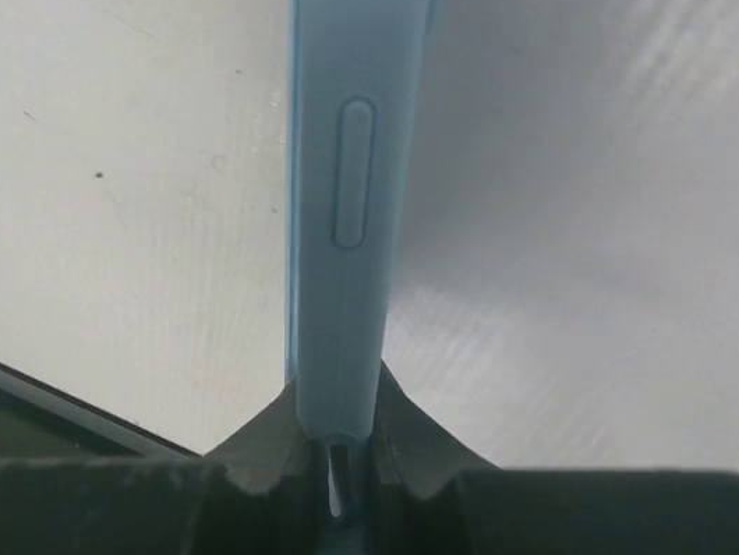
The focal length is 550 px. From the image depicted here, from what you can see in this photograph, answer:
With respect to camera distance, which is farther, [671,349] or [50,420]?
[50,420]

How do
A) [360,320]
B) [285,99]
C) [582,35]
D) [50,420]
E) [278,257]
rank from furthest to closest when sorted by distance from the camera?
[50,420] → [278,257] → [285,99] → [582,35] → [360,320]

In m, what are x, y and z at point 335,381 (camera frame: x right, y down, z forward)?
(-0.005, 0.016, 0.081)

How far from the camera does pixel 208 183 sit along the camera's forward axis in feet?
0.53

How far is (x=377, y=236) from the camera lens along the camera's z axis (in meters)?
0.07

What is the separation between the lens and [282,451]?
81 mm

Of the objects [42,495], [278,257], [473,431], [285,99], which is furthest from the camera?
[473,431]

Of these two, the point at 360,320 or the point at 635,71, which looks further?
the point at 635,71

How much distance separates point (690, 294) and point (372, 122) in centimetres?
11.7

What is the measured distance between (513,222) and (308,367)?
0.275ft

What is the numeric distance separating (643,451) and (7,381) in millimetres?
270

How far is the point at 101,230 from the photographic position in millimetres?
182

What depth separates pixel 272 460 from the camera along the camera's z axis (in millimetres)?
77

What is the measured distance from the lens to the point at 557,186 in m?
0.14

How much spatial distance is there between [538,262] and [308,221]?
9.7 cm

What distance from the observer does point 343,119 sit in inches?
2.41

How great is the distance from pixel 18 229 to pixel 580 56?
0.620 ft

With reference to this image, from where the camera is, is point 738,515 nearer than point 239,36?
Yes

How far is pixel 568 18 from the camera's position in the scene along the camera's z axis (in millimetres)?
117

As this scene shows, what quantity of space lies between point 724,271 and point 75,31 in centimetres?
17.9

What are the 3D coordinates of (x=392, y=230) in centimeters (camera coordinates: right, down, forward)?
(0.3, -0.6, 7.0)

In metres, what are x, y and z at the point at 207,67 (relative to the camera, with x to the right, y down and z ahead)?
(-0.042, -0.055, 0.142)

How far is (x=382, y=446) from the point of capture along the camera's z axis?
0.08 metres
